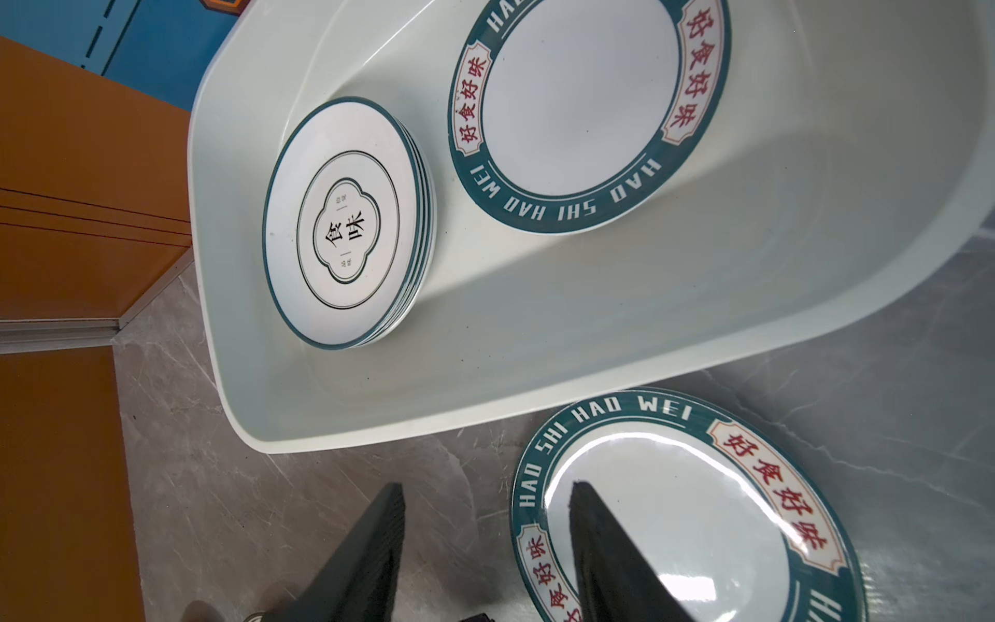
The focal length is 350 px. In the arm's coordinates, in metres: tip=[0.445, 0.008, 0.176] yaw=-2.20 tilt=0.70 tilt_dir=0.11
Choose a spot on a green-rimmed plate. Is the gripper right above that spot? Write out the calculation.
Green-rimmed plate: at (730, 523)
Where the gripper would land: (596, 392)
Error right in the picture ≈ 0.071 m
Error up in the picture ≈ -0.065 m
Picture right, in the arm's axes = (cos(yaw), sin(yaw)) = (cos(-2.20), sin(-2.20)) = (-0.589, -0.808)
Picture up, in the arm's axes = (-sin(yaw), cos(yaw)) = (0.808, -0.589)
Move = error right * picture right + error up * picture up = 0.071 * (-0.589, -0.808) + (-0.065) * (0.808, -0.589) = (-0.094, -0.019) m
New position = tip + move = (0.445, 0.008) + (-0.094, -0.019) = (0.351, -0.011) m
Distance to move = sqrt((-0.094)^2 + (-0.019)^2) = 0.096 m
Lined up (within 0.02 m)? 0.096 >= 0.02, so no
